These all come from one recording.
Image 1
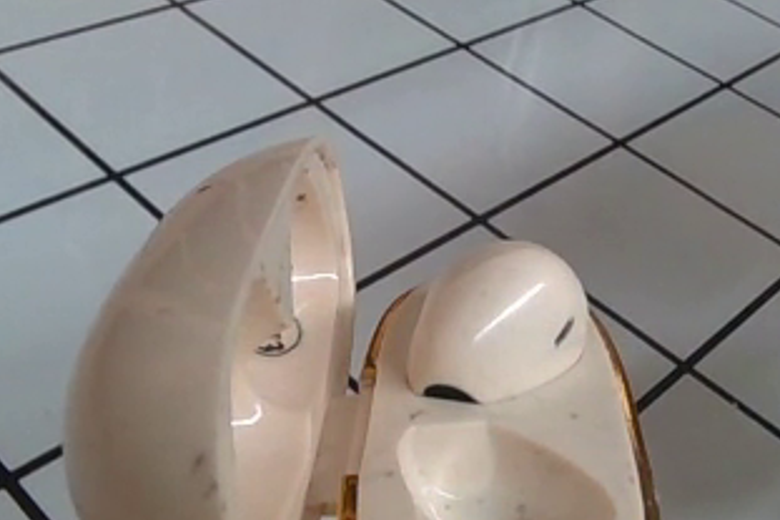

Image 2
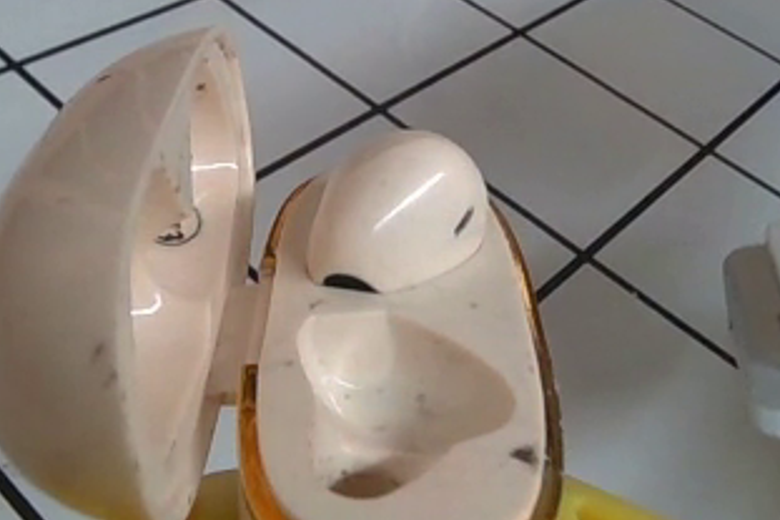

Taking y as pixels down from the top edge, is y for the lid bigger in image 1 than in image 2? yes
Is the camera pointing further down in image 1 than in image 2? no
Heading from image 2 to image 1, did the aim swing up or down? up
